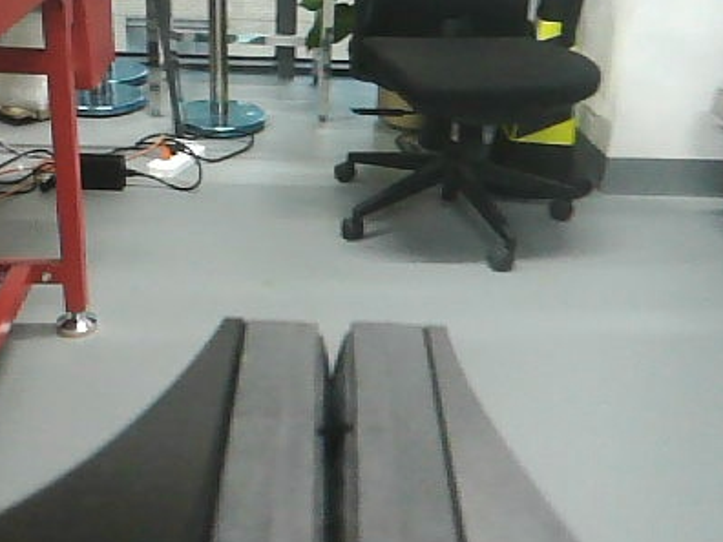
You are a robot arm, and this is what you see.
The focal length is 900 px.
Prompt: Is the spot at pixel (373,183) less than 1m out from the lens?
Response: No.

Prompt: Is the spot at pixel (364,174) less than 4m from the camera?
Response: Yes.

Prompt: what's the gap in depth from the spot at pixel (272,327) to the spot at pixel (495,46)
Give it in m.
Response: 2.06m.

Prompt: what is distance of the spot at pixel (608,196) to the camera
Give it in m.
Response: 2.54m.

